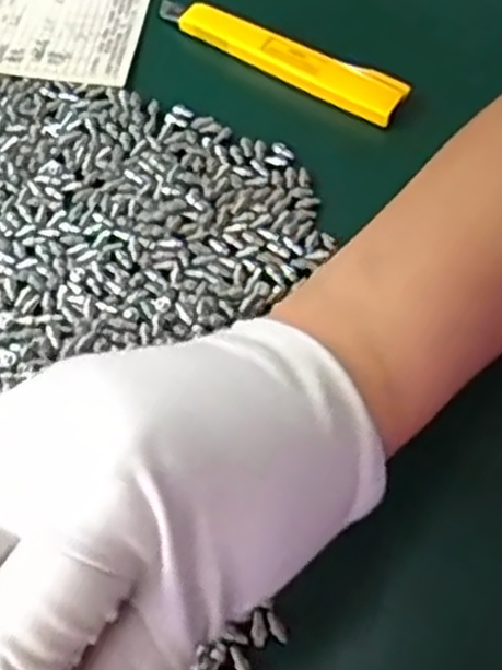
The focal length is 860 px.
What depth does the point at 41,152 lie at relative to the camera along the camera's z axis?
36.5 cm

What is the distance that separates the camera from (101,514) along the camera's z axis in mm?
180

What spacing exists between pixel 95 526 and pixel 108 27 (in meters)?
0.293

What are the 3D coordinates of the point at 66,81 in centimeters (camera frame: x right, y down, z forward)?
(-8.6, -11.9, 38.5)

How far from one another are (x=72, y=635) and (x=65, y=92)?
10.67 inches

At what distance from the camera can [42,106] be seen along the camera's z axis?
37.8 centimetres

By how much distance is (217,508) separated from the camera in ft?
0.634

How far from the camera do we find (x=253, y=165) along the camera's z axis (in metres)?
0.363

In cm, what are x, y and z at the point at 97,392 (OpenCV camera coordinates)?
(-3.5, 1.3, 19.7)

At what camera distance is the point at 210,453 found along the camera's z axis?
191 millimetres

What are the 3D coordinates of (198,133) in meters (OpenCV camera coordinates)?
(-0.023, -0.089, 0.371)

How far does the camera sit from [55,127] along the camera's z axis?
37.2 centimetres

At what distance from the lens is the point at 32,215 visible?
353 mm

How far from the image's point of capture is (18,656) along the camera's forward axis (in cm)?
17.5

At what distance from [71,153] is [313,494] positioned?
0.698ft
